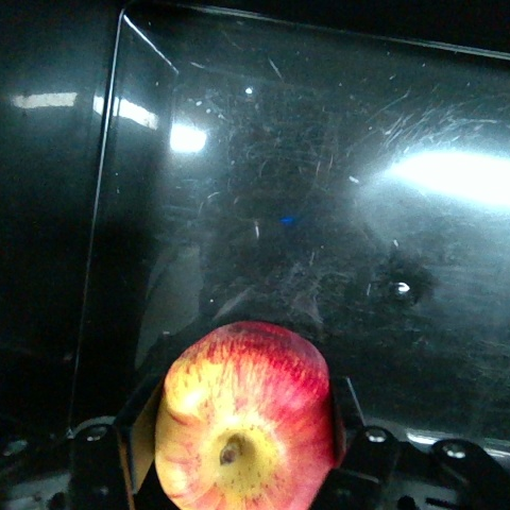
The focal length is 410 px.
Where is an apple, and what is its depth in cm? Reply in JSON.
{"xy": [244, 435], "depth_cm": 13.5}
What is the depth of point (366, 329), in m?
0.192
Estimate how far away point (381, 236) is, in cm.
18.7
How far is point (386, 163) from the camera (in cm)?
18.4
